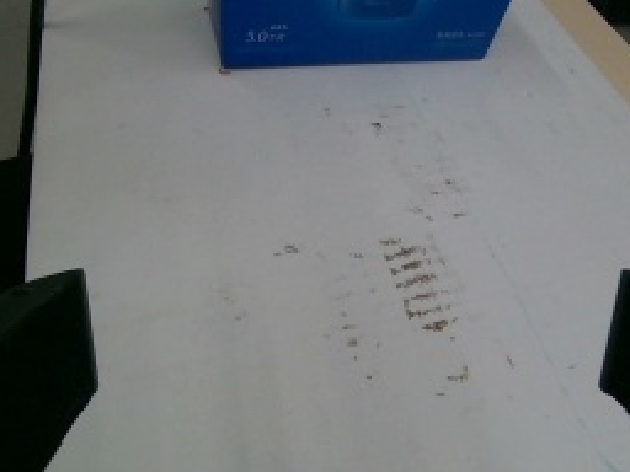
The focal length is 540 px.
Question: Depth check: is the box located at <365, 6> in front of the spot at pixel <252, 360> from the camera's point of view? Yes or no?
Answer: No

Question: Depth of the spot at pixel <486, 183> from the viewer? I need it in inches. Leave out the unit.
Answer: 16.2

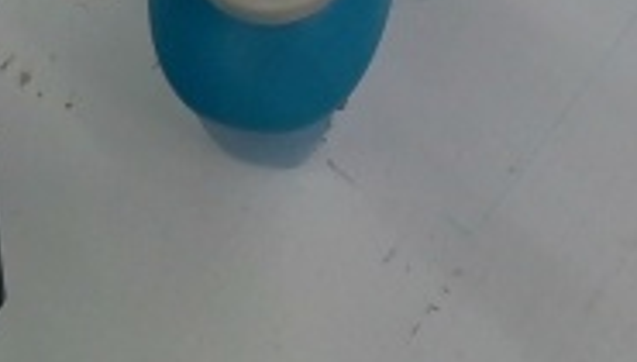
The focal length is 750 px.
Question: Depth of the spot at pixel <531, 284> from the viewer? I need it in inches. Leave out the unit.
Answer: 12.6

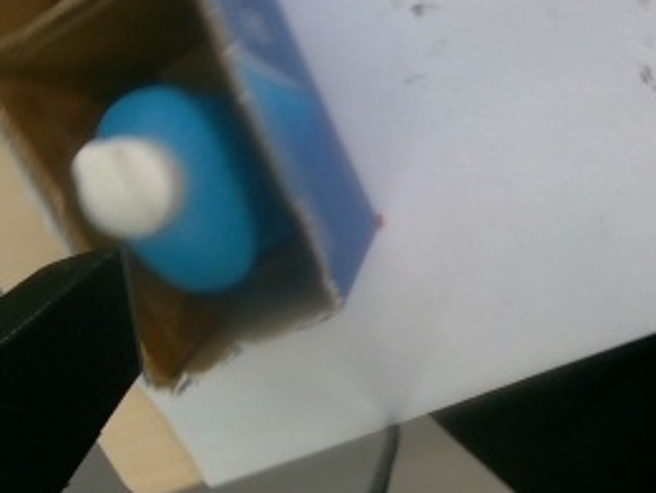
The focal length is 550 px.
Question: Depth of the bottle located at <182, 192> from the viewer? I need it in inches. Leave out the unit.
Answer: 7.6

